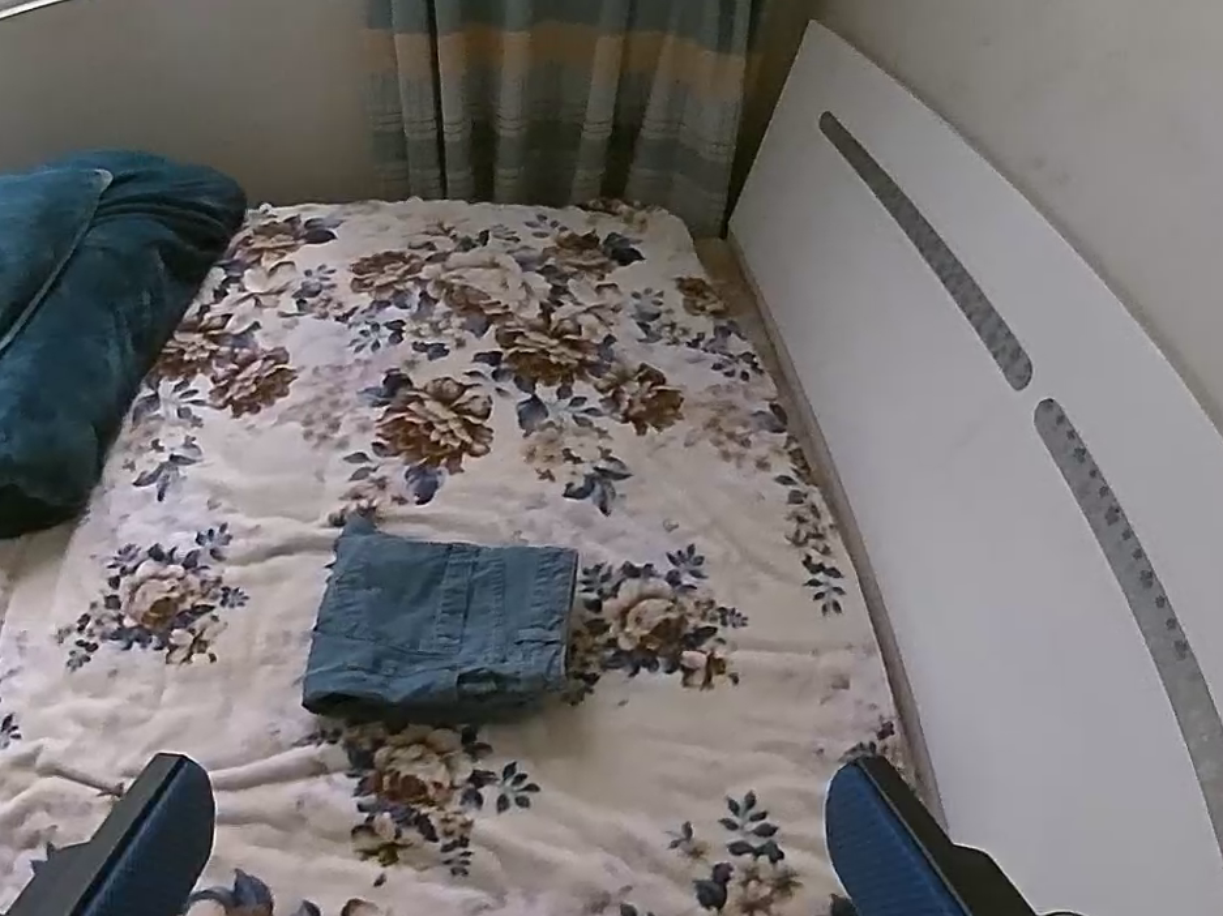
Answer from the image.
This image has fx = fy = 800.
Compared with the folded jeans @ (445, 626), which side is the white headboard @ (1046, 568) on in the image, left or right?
Right.
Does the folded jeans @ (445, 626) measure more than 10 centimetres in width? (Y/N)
Y.
